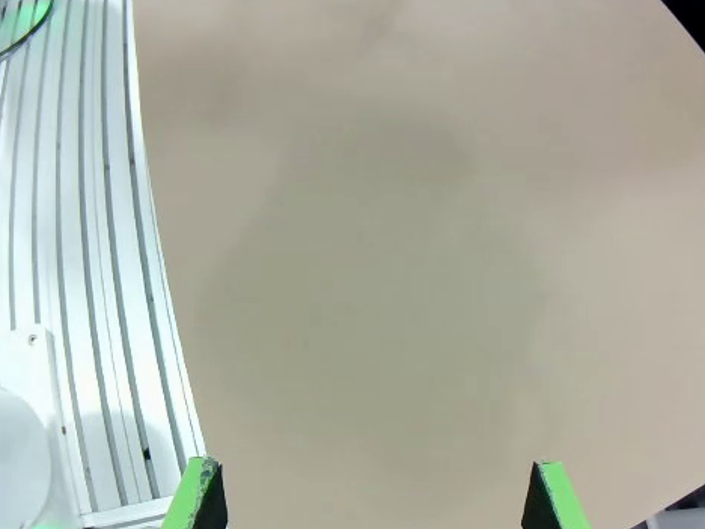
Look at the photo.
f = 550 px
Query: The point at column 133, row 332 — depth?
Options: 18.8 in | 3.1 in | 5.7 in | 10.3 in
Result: 18.8 in
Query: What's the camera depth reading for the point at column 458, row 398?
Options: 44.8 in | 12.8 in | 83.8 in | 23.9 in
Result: 12.8 in
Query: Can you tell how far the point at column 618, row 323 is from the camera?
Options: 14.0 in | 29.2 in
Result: 14.0 in
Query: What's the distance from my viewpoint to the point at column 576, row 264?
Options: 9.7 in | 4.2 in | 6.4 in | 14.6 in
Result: 14.6 in
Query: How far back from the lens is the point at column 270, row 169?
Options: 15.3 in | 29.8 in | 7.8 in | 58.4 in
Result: 15.3 in
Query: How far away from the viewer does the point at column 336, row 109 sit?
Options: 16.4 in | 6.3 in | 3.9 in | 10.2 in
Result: 16.4 in
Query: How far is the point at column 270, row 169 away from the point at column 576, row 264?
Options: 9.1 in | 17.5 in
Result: 9.1 in
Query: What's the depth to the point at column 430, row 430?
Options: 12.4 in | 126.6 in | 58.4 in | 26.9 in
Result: 12.4 in
